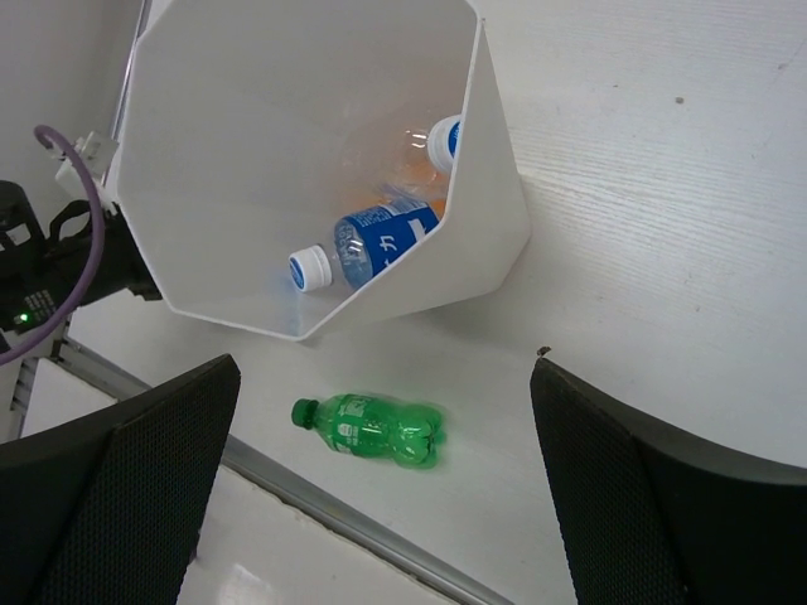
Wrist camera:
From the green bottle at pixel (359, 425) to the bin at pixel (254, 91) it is 30 cm.
